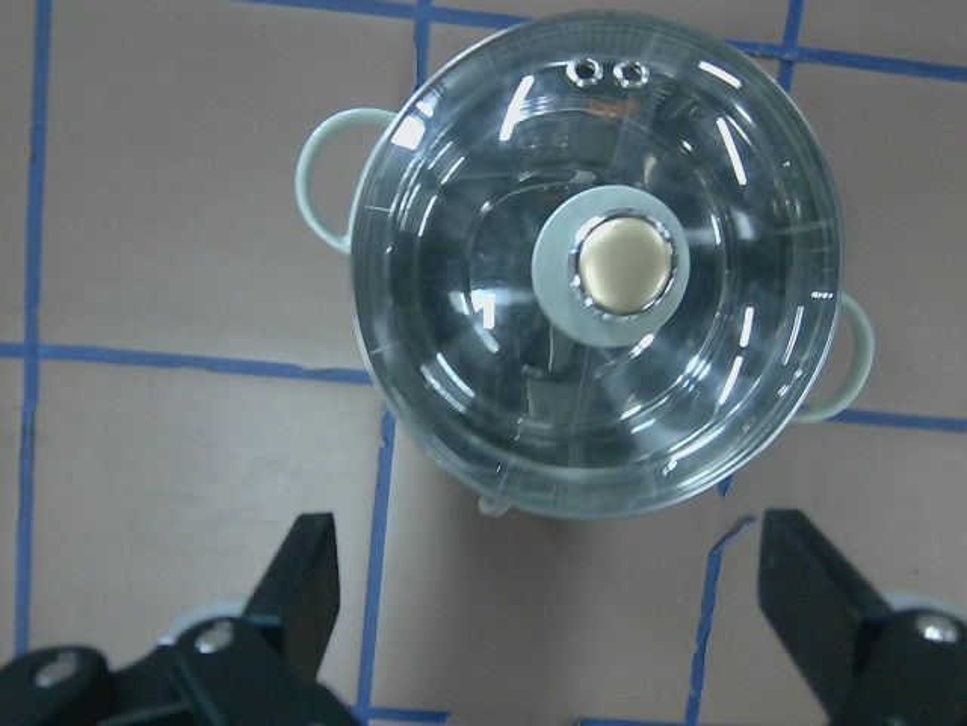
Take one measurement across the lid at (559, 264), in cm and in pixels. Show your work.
Real size ≈ 23.3 cm
Opposite edges: (352, 264), (839, 264)
Apparent size = 839 - 352 = 487 px
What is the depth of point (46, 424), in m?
0.467
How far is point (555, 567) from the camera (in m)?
0.495
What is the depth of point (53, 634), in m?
0.484
